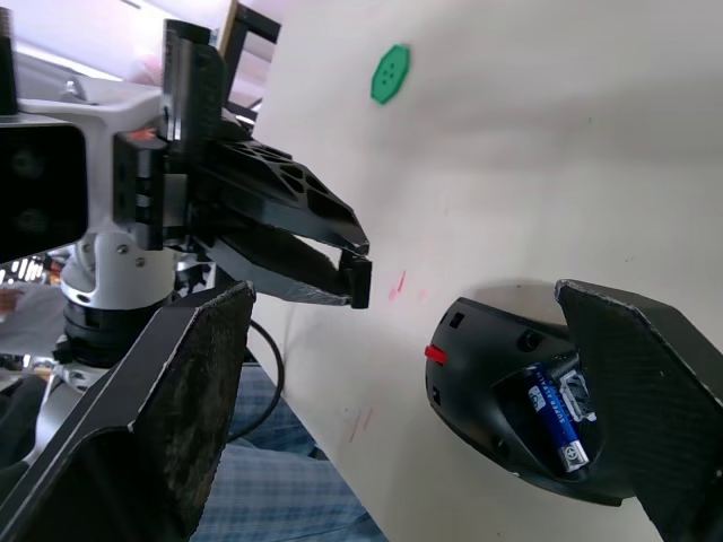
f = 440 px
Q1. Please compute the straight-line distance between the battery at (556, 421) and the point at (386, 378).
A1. 12.5 cm

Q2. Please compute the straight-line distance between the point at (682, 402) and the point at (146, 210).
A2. 15.3 cm

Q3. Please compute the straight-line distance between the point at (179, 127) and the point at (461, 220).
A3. 15.0 cm

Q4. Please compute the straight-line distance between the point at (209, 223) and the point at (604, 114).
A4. 16.5 cm

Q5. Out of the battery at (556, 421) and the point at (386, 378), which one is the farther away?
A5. The point at (386, 378)

